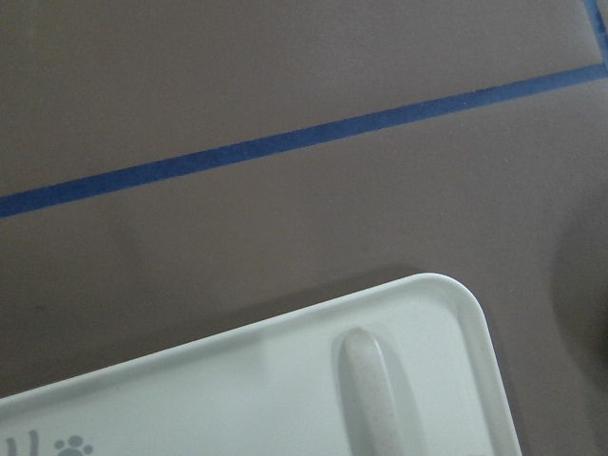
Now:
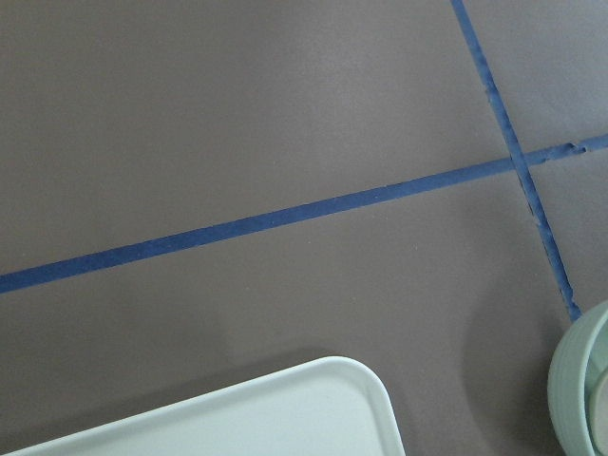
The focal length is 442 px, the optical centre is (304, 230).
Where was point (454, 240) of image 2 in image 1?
[545, 153]
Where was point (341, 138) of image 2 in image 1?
[427, 35]
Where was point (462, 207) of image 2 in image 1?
[553, 117]
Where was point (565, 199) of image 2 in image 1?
out of view
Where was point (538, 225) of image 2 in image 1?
out of view
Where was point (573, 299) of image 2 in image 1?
out of view
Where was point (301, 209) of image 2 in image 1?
[385, 115]
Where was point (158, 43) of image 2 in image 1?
out of view
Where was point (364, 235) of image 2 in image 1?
[452, 144]
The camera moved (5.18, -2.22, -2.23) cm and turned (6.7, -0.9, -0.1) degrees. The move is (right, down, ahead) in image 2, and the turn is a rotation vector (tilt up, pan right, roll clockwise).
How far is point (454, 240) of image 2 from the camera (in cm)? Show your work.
Same point in image 1: (545, 153)
Lens distortion: small
With the camera's turn undone = (545, 153) rotated by (-6.7, 0.9, 0.1) degrees = (551, 205)
Shift in x = 551 − 454 = 97 px
Pixels from centre = 551 − 304 = 247 px
Depth = (focal length × move right − pixels from centre × move ahead) / shift = (442 × 5.18 − 247 × (-2.23)) / 97 = (2289.56 − (-550.81)) / 97 = 2840.37 / 97 = 29.3 cm
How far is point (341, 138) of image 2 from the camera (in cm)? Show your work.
Same point in image 1: (427, 35)
Lens distortion: small
With the camera's turn undone = (427, 35) rotated by (-6.7, 0.9, 0.1) degrees = (429, 93)
Shift in x = 429 − 341 = 88 px
Pixels from centre = 429 − 304 = 125 px
Depth = (focal length × move right − pixels from centre × move ahead) / shift = (442 × 5.18 − 125 × (-2.23)) / 88 = (2289.56 − (-278.75)) / 88 = 2568.31 / 88 = 29.2 cm
